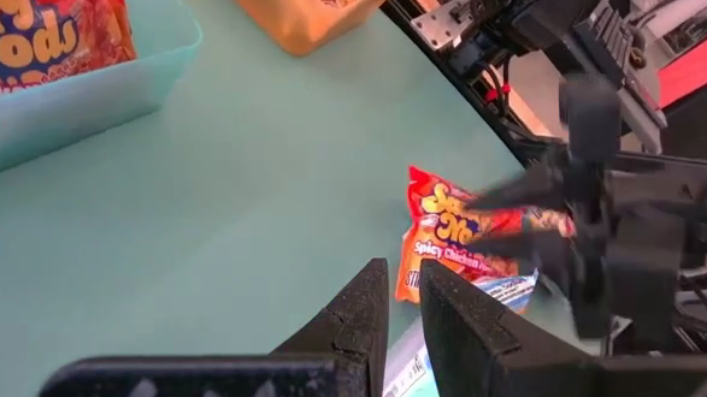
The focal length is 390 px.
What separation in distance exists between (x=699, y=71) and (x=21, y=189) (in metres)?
5.627

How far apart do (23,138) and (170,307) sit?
0.375ft

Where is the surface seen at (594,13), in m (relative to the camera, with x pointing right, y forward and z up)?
(0.501, 0.792, 0.385)

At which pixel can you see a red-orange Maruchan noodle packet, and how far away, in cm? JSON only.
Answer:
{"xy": [448, 232], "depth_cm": 30.5}

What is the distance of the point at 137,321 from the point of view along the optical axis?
0.217 metres

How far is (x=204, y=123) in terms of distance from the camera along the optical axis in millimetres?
298

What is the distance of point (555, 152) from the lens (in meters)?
0.251

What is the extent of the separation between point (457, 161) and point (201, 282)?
1.044 ft

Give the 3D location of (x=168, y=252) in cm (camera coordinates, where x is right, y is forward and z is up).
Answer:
(-11.4, 24.3, -3.3)

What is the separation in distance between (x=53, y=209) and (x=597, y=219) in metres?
0.324

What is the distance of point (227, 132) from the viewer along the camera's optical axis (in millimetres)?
305

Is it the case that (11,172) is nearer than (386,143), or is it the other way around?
(11,172)

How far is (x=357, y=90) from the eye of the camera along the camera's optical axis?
0.416 m

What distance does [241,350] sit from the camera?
23.9cm

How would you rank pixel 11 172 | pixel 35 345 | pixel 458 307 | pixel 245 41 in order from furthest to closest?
pixel 245 41 > pixel 11 172 > pixel 35 345 > pixel 458 307

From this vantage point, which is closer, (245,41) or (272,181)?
(272,181)

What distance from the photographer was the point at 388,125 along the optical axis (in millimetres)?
418

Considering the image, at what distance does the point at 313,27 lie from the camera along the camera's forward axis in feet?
1.178
